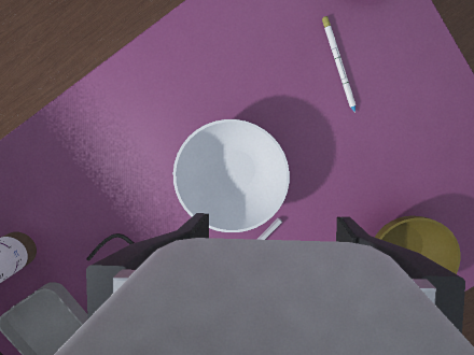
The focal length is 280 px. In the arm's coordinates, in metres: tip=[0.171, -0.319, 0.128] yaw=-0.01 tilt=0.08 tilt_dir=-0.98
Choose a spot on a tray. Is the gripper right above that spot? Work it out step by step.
Tray: pixel (42, 321)
Where the gripper would land: (266, 162)
Error right in the picture ~ -0.311 m
Error up in the picture ~ -0.231 m
Picture right, in the arm's axes = (cos(yaw), sin(yaw)) = (cos(-0.01), sin(-0.01)) = (1.000, -0.010)
Picture up, in the arm's axes = (-sin(yaw), cos(yaw)) = (0.010, 1.000)
Move = error right * picture right + error up * picture up = -0.311 * (1.000, -0.010) + (-0.231) * (0.010, 1.000) = (-0.313, -0.228) m
New position = tip + move = (0.171, -0.319) + (-0.313, -0.228) = (-0.142, -0.547) m
Distance to move = sqrt((-0.313)**2 + (-0.228)**2) = 0.387 m
Lined up (within 0.02 m)? 0.387 >= 0.02, so no
